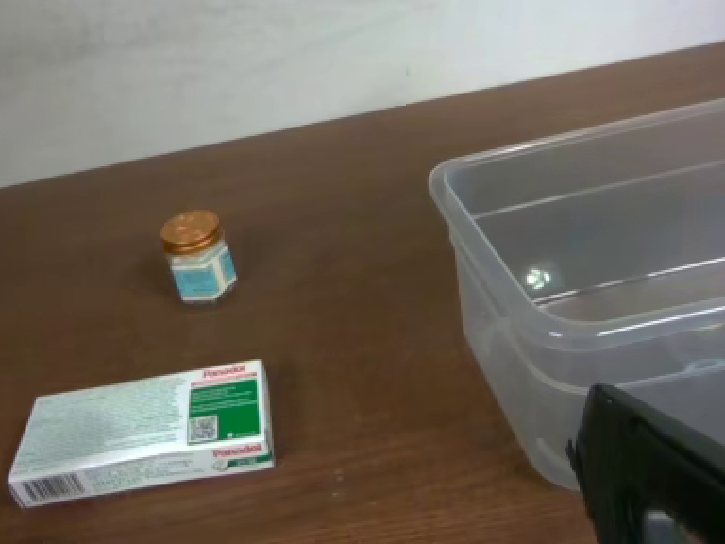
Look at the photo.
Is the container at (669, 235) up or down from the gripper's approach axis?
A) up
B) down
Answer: B
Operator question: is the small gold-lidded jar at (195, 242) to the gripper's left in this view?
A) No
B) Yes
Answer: B
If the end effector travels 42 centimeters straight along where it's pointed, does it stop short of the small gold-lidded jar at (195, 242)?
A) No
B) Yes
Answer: A
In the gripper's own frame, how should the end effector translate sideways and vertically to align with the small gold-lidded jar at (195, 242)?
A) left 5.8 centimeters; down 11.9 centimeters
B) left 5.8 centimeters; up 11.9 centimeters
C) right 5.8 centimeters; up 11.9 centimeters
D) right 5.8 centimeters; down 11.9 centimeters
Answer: A
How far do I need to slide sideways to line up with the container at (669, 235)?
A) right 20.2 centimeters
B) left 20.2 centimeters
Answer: A
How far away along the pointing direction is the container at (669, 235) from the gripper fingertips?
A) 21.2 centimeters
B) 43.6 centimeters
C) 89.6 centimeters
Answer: A
